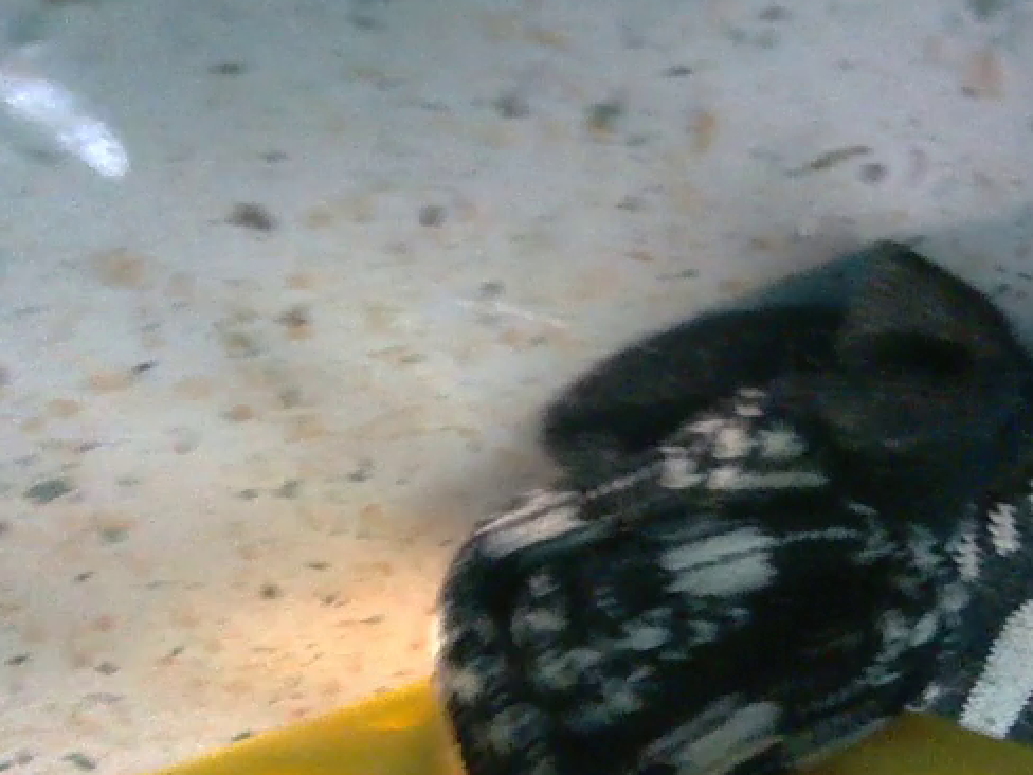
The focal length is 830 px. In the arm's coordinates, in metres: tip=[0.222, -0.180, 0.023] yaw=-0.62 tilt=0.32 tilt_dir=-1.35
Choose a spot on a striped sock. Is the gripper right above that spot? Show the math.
Striped sock: at (748, 613)
Where the gripper would land: (605, 617)
Error right in the picture ~ 0.008 m
Error up in the picture ~ 0.027 m
Picture right, in the arm's axes = (cos(yaw), sin(yaw)) = (cos(-0.62), sin(-0.62)) = (0.814, -0.581)
Picture up, in the arm's axes = (-sin(yaw), cos(yaw)) = (0.581, 0.814)
Move = error right * picture right + error up * picture up = 0.008 * (0.814, -0.581) + 0.027 * (0.581, 0.814) = (0.022, 0.017) m
Goal = tip + move = (0.222, -0.180) + (0.022, 0.017) = (0.244, -0.163) m
Distance to move = sqrt(0.022**2 + 0.017**2) = 0.028 m
Lined up (within 0.02 m)? 0.028 >= 0.02, so no
